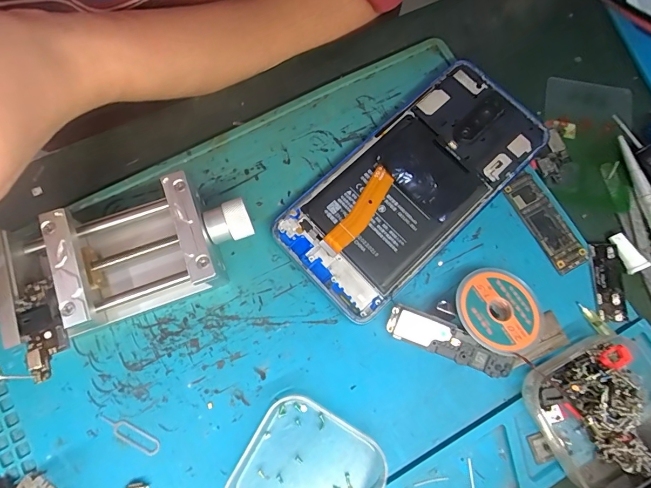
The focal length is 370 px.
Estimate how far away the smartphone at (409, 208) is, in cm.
21.3
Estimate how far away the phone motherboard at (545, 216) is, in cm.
21.0
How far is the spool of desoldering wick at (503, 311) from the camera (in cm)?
19.2
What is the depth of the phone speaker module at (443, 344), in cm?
19.4
